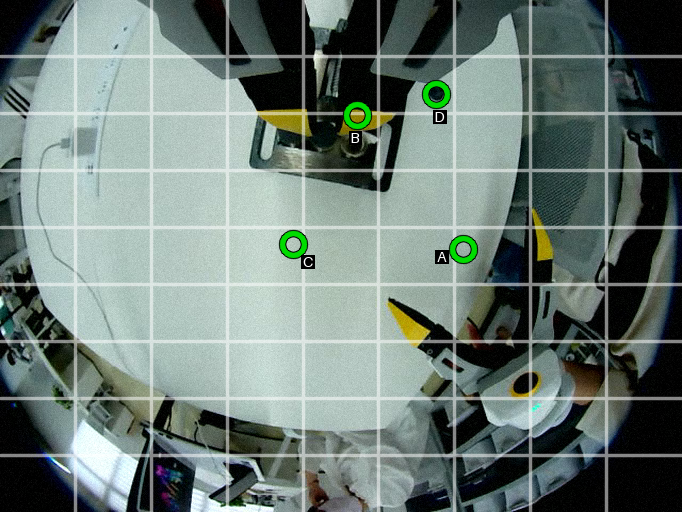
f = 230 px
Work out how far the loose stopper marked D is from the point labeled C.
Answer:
Roughly 21.8 centimeters in a straight line.
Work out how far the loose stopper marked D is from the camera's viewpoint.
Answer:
Approximately 17.7 centimeters.
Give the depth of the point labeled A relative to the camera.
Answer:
About 24.3 centimeters.
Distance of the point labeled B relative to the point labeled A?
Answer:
Looks like 22.9 centimeters.
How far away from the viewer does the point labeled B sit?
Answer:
Depth: 8.5 centimeters.
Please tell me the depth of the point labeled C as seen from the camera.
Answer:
Roughly 23.0 centimeters from the viewpoint.
